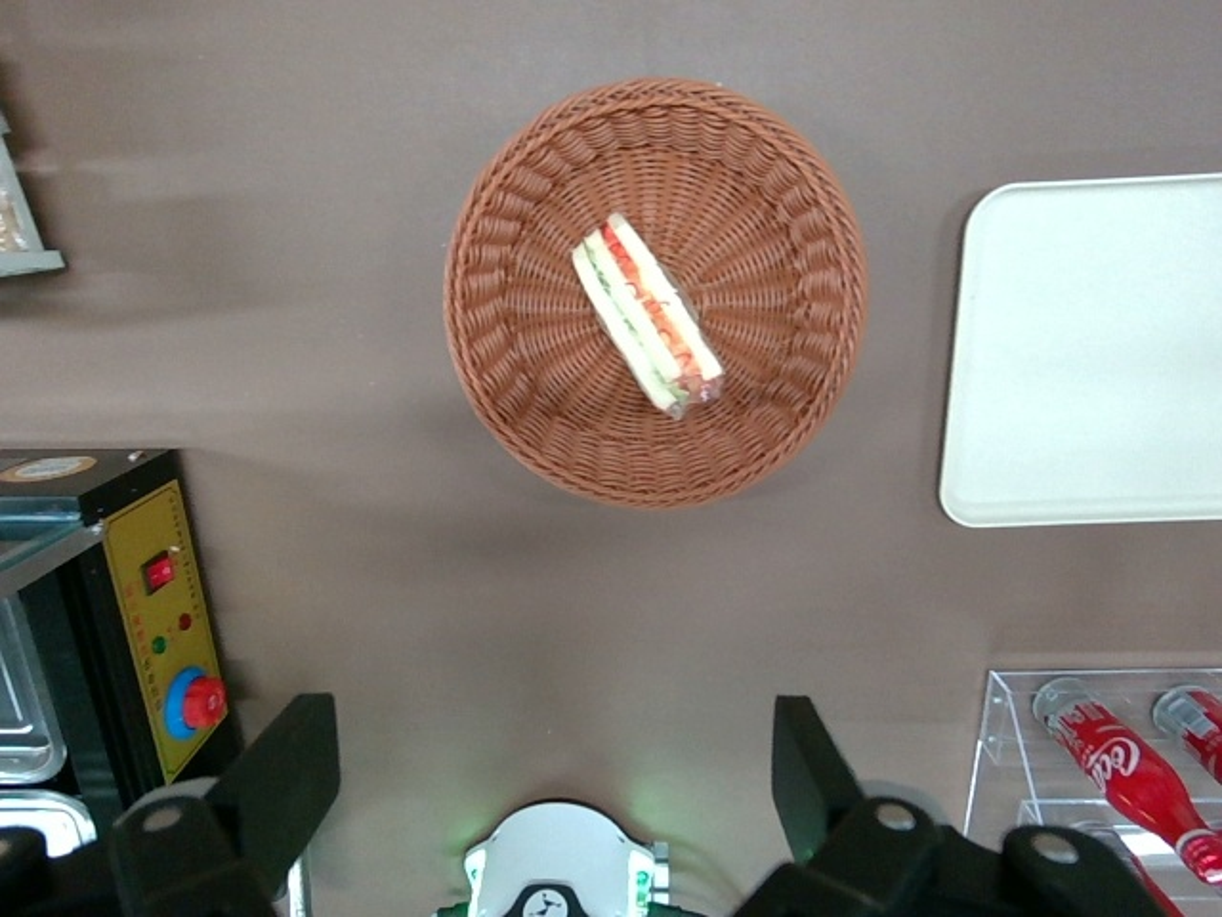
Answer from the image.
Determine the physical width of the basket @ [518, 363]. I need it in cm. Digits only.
29.0
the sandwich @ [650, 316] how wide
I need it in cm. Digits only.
4.9
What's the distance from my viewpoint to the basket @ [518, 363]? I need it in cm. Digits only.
56.7
